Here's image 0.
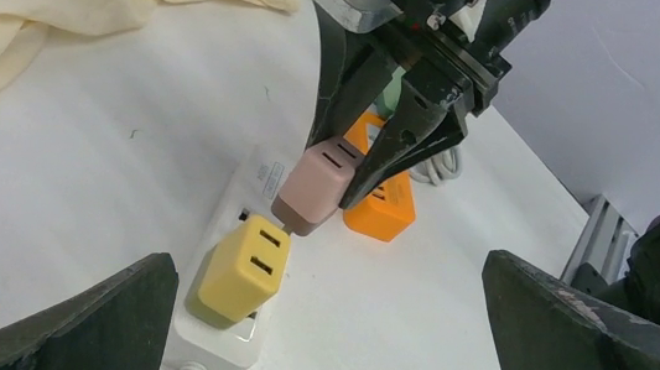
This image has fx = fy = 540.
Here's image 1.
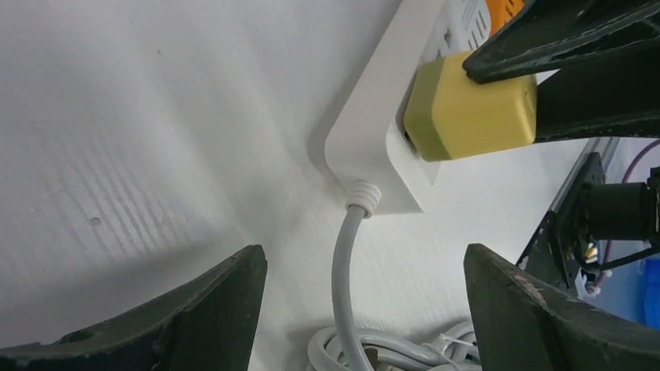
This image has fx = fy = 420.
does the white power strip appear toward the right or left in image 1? right
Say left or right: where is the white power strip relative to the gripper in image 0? left
